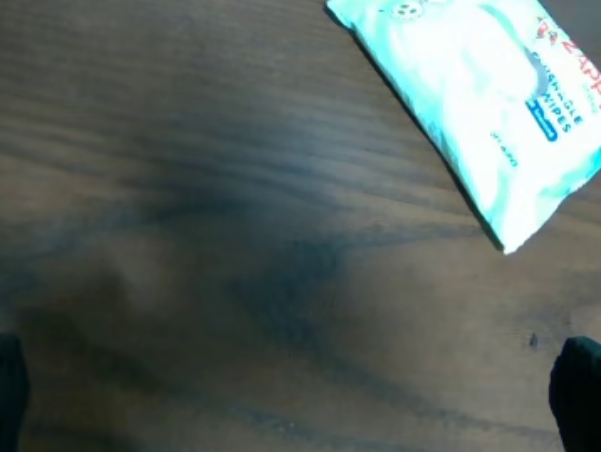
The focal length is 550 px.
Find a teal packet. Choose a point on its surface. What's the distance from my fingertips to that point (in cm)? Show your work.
Where the fingertips would meet: pixel (280, 367), depth: about 9.5 cm
Teal packet: pixel (522, 115), depth: about 20.4 cm
Forward = object depth - fingertip depth = 20.4 - 9.5 = 10.9 cm
Right of the fingertips: about 9.0 cm
Down from the fingertips: about -5.6 cm
Distance = sqrt(forward^2 + right^2 + down^2) = sqrt(10.9^2 + 9.0^2 + (-5.6)^2) = 15.2 cm
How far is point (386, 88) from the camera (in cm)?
23.6
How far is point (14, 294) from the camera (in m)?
0.17
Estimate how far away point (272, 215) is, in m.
0.20
